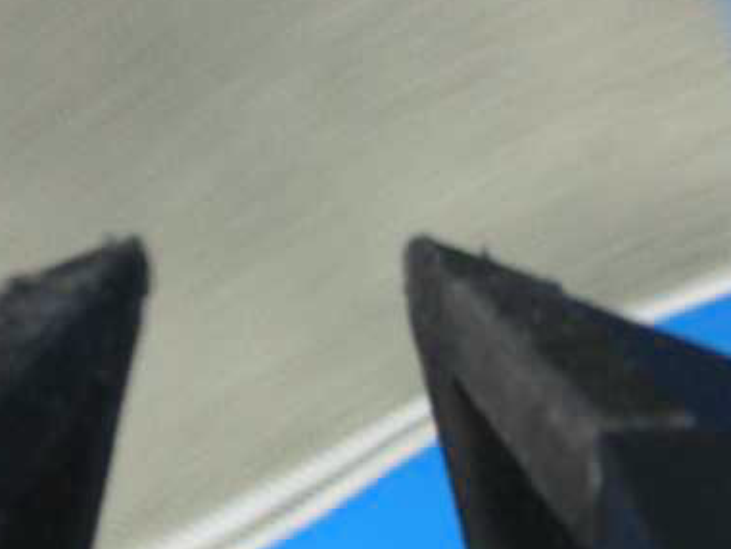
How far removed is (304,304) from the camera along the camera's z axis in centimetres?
26.9

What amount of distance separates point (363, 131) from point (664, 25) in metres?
0.07

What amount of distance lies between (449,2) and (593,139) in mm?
42

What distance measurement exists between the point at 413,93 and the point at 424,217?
0.03m

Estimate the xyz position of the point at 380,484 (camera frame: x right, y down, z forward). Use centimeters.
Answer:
(0.3, 4.8, 29.0)

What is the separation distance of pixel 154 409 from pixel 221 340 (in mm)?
21

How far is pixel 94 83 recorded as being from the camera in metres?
0.26

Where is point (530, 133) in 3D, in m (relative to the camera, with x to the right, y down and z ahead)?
(0.035, -0.030, 0.268)

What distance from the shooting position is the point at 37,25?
0.26 meters

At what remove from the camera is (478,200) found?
0.27 metres

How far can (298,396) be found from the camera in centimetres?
27.1

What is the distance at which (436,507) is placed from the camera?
294mm

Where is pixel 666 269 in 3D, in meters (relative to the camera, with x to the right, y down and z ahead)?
(0.065, -0.001, 0.274)

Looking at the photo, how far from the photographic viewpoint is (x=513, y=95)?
26.7 centimetres

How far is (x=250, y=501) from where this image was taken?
0.27 meters

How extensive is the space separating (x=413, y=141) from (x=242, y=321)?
53 mm

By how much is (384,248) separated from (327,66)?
41 mm

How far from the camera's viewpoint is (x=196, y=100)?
0.26m
